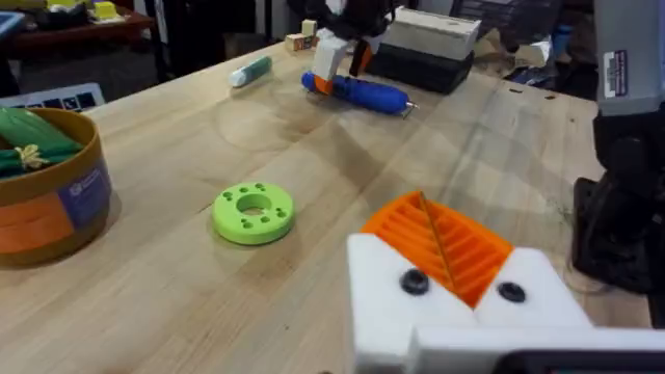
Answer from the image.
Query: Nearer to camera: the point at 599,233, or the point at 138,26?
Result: point at 599,233
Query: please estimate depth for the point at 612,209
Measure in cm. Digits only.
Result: 41.0
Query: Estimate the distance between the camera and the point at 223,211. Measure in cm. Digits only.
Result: 39.8
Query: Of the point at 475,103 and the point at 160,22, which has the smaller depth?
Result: point at 475,103
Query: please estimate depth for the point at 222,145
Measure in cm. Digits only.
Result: 54.5
